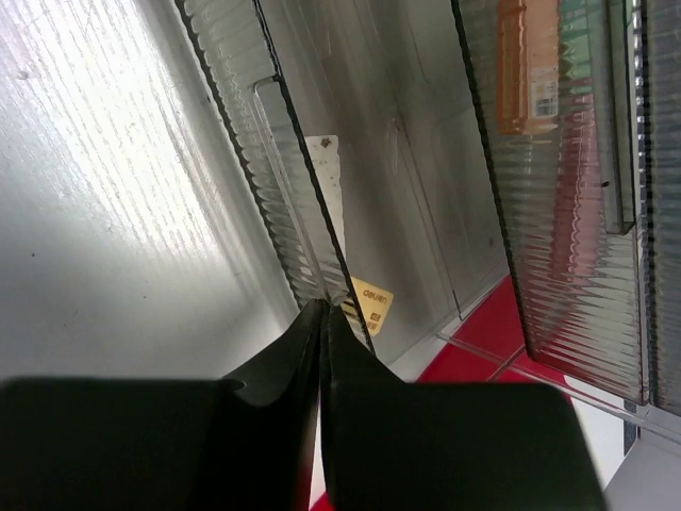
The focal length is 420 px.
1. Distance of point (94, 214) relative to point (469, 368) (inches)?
I get 8.8 in.
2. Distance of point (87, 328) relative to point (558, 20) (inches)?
I get 6.9 in.
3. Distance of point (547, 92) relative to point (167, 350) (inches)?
I get 6.3 in.
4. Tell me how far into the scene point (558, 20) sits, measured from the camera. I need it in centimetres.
Depth: 11.5 cm.
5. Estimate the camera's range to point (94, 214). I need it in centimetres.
Around 13.7 cm.
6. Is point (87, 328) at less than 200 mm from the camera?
yes
